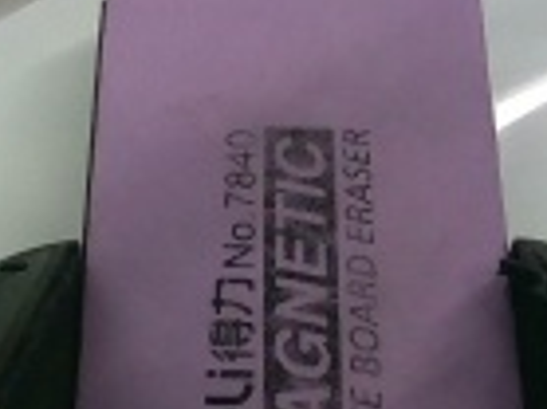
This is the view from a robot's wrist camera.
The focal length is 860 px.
Give me the range from the camera to the purple eraser at (x=293, y=379). Tell me briefly. Answer: Roughly 8.5 cm.
How much is the distance from point (x=482, y=316) to point (x=513, y=222)? Tell me briefly. Answer: That's roughly 5.0 cm.
distance camera point (x=364, y=198)
Tell me briefly. Answer: It's 9.5 cm away.
For this image, determine the depth of point (x=301, y=328). Tell me briefly. Answer: Its depth is about 8.7 cm.
